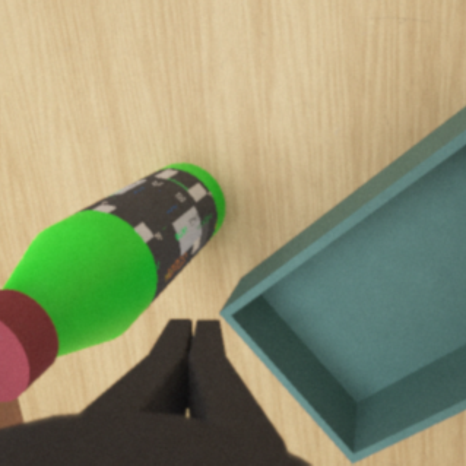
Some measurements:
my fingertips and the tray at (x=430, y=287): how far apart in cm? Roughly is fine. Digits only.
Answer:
16
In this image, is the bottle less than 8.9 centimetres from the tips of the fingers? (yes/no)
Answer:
yes
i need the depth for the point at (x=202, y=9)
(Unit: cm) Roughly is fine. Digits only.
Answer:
24
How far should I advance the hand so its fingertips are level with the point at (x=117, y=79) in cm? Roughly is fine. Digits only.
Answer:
14
